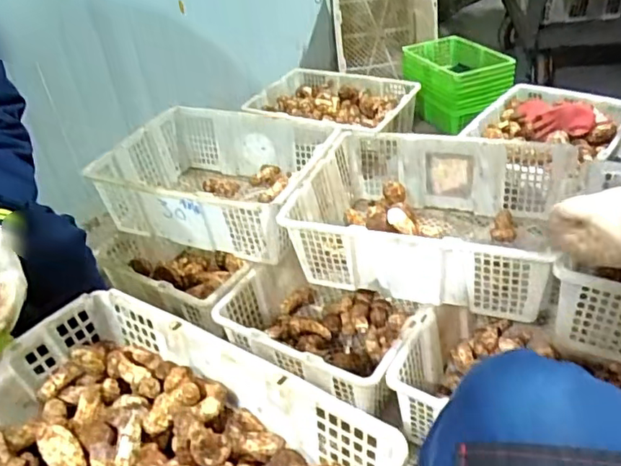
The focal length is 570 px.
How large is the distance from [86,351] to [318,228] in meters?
0.424

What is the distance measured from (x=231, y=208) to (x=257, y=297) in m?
0.206

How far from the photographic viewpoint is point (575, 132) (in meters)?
1.502

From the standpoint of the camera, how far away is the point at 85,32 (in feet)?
4.503

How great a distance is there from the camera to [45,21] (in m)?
1.295

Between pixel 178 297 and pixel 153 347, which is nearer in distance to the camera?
pixel 153 347

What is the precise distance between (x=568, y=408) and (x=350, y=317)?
748 mm

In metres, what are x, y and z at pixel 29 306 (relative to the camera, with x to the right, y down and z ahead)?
(-0.384, 0.101, 0.771)

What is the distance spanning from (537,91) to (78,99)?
1.349 metres

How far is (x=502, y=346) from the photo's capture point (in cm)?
110.2

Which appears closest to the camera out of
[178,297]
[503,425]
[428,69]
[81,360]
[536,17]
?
[503,425]

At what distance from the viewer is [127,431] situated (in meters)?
0.660

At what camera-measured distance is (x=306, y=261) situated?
42.22 inches

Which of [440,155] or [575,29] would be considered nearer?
[440,155]

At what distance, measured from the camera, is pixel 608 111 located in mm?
1570

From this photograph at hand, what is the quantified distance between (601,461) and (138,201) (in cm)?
102.7

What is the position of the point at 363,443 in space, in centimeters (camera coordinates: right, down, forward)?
(5.5, 21.8, 58.4)

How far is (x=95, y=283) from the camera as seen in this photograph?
0.804 meters

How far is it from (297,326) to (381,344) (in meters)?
0.172

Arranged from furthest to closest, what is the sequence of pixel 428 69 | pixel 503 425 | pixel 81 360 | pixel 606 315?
1. pixel 428 69
2. pixel 606 315
3. pixel 81 360
4. pixel 503 425

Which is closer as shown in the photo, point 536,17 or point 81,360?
point 81,360

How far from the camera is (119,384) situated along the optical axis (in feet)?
2.399

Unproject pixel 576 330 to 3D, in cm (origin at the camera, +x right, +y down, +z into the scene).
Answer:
(41.2, 15.1, 87.5)
